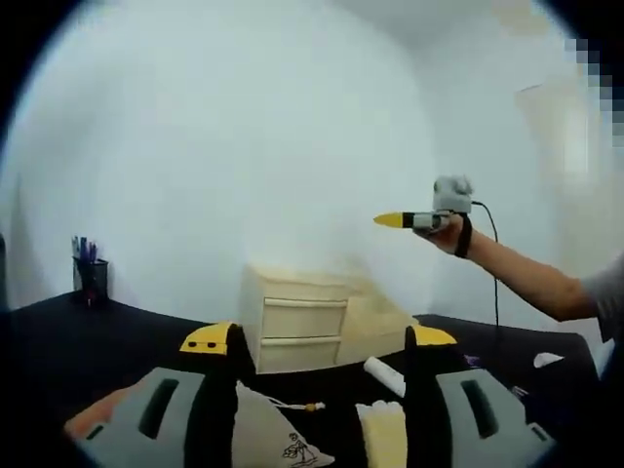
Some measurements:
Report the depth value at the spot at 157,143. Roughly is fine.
357 mm

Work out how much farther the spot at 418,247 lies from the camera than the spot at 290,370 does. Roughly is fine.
457 mm

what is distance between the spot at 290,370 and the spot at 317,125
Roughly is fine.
605 mm

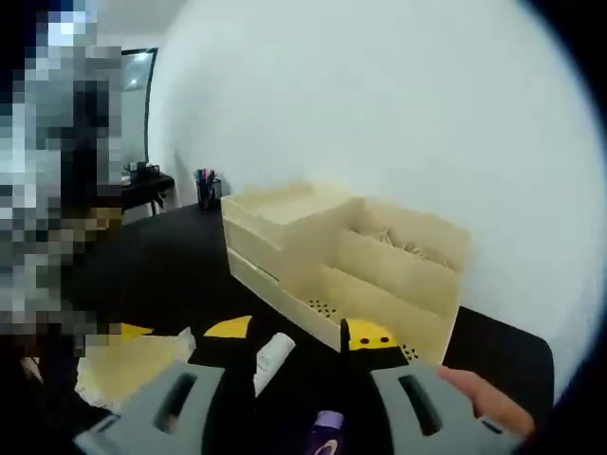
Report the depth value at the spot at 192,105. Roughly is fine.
732 mm

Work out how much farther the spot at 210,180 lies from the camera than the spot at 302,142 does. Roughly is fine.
194 mm

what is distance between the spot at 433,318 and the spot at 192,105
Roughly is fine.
1116 mm

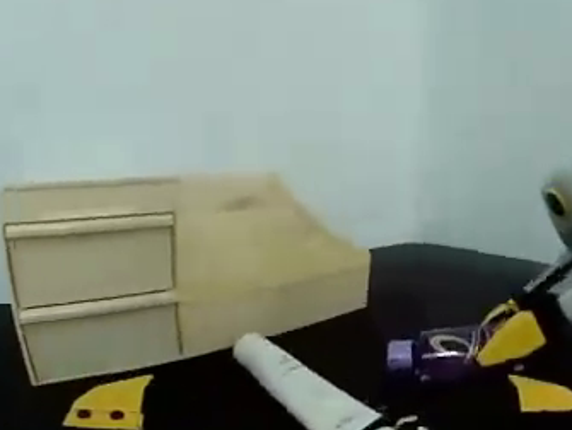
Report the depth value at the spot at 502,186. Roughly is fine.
610 mm

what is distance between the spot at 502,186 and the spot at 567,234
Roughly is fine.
438 mm

